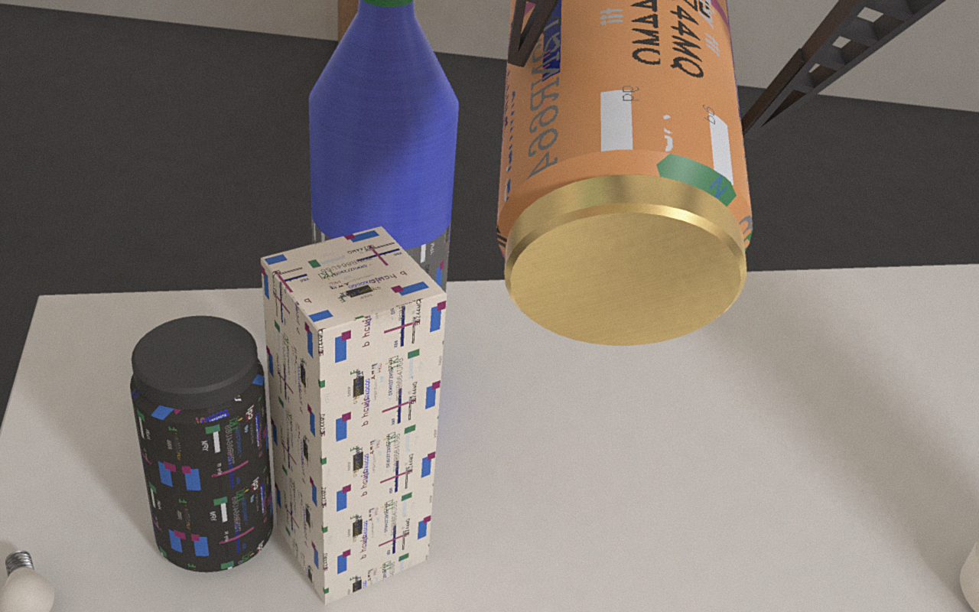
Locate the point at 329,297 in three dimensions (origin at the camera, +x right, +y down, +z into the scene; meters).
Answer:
(-0.078, -0.004, 0.500)

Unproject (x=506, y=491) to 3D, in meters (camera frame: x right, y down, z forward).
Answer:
(0.011, 0.123, 0.683)

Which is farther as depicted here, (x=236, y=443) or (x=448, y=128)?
(x=448, y=128)

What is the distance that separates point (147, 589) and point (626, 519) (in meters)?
0.297

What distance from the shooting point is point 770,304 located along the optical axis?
2.886ft

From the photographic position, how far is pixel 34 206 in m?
2.244

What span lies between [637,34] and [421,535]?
14.46 inches

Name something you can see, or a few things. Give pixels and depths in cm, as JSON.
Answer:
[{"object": "jar", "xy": [625, 171], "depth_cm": 31.0}]

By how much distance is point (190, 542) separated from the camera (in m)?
0.588

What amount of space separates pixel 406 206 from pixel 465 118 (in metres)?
2.190

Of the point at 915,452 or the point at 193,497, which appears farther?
the point at 915,452

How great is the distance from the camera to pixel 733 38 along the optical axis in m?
2.988

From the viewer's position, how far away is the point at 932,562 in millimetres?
663

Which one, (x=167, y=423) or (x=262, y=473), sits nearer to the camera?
(x=167, y=423)

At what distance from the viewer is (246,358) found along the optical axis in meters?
0.547

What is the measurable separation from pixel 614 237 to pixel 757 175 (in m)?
2.424

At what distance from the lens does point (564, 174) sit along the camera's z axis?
31.5 cm

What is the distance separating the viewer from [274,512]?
0.652 meters
